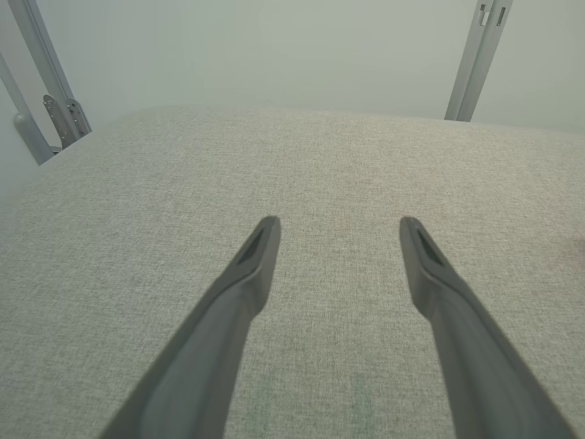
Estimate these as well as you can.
**Which is the far one, the spot at 526,85 or the spot at 70,295?**
That's the spot at 526,85.

**Is the spot at 562,275 more than 4 inches from where the picture was taken?**
Yes

**Who's farther from the camera here, the spot at 203,272 or the spot at 525,112?**
It would be the spot at 525,112.

**Quick one: depth of the spot at 114,369?**
Its depth is about 6.5 inches.

**depth from camera for the spot at 561,315**
Close to 6.4 inches.

